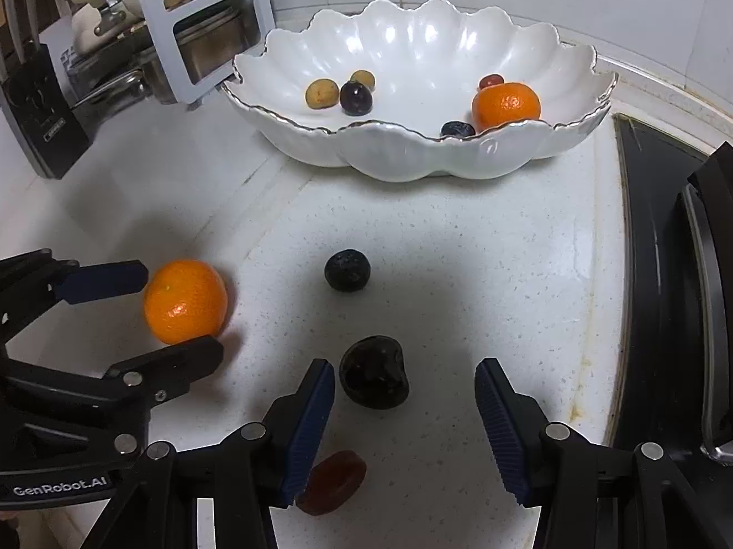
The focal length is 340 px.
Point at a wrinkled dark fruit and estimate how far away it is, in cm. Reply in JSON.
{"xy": [373, 378], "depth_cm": 12.2}
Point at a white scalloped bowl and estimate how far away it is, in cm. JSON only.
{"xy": [428, 57], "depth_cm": 29.1}
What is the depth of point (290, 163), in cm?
23.0
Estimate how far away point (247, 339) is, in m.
0.155
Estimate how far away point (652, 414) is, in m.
0.119
